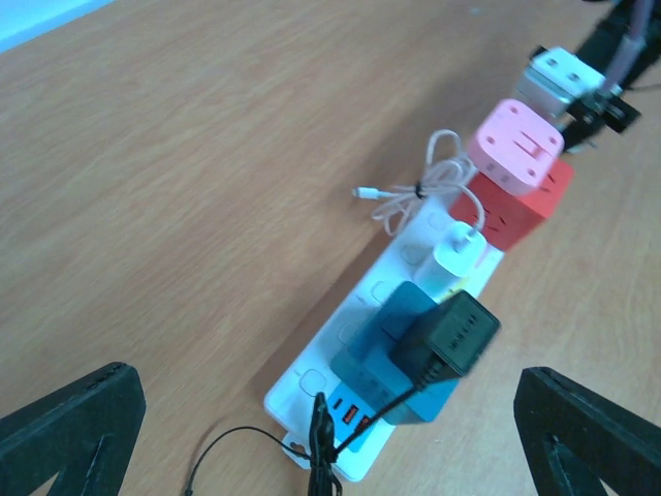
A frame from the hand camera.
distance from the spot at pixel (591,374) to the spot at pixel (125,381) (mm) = 362
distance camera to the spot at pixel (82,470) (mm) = 79
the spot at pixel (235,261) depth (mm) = 328
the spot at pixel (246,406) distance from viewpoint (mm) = 282
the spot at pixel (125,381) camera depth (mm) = 88
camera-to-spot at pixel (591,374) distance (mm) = 328
